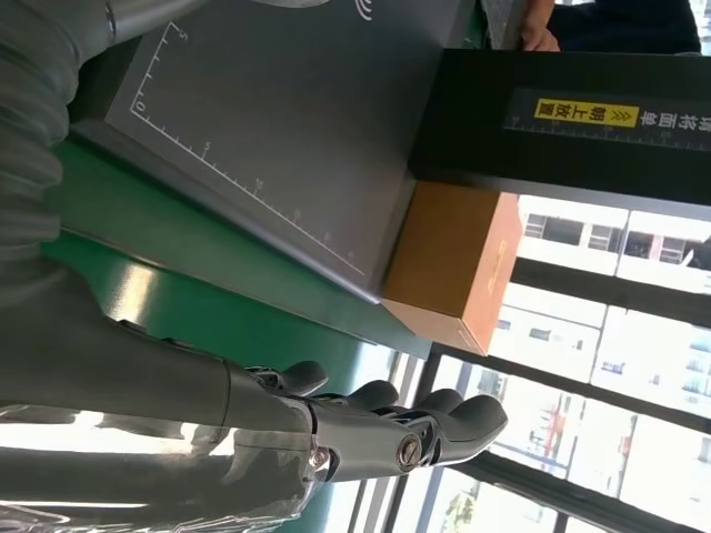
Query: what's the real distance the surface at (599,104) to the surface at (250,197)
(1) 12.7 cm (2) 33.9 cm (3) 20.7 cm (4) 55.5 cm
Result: 2
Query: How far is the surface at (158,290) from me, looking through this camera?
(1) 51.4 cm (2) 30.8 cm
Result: 2
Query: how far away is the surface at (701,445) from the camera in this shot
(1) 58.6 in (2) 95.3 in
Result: 2
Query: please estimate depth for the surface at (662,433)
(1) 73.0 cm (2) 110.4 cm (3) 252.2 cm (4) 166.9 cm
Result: 3
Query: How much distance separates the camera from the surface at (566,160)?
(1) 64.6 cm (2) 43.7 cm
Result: 2
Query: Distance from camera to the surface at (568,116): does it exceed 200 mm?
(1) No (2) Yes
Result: 2
